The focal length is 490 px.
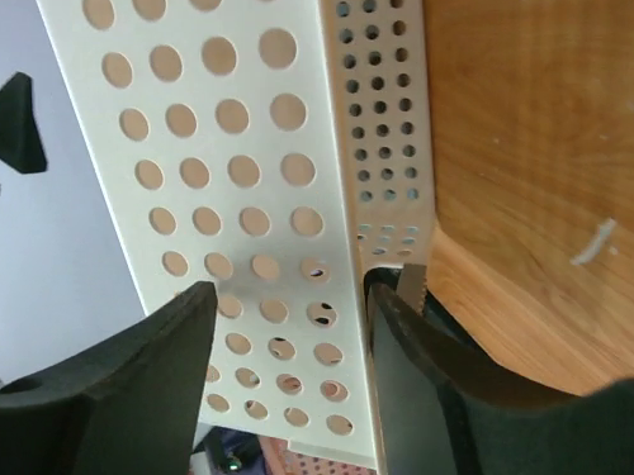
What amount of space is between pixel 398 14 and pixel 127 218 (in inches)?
7.86

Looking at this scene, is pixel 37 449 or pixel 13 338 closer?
pixel 37 449

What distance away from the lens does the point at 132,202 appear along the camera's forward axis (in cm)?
14.3

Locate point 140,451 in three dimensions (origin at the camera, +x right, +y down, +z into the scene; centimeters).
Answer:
(-2.9, 3.5, 8.0)

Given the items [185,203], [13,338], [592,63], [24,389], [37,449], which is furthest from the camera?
[13,338]

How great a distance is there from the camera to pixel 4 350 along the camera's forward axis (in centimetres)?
75.0

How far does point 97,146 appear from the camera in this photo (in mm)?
138

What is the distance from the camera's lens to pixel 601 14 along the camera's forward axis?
0.155 metres

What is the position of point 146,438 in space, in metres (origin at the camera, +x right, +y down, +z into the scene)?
(-0.029, 0.034, 0.083)

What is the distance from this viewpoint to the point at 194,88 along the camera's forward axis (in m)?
0.120

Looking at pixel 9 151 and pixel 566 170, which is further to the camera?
pixel 9 151

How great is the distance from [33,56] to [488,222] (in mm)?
639

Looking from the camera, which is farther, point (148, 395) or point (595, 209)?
point (595, 209)

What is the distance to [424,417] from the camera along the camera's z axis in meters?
0.070

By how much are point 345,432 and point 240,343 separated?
0.147 feet

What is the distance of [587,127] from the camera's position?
0.571 ft

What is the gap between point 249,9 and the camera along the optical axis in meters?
0.107

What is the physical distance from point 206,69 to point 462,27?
0.169 metres

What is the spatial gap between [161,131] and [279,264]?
0.156ft

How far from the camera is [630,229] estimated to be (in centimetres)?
16.7

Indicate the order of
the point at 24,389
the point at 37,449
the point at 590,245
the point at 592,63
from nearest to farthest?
the point at 37,449 < the point at 24,389 < the point at 592,63 < the point at 590,245

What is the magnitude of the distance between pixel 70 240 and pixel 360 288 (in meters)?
0.694

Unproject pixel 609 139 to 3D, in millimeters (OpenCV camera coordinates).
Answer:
(99, -33, 166)
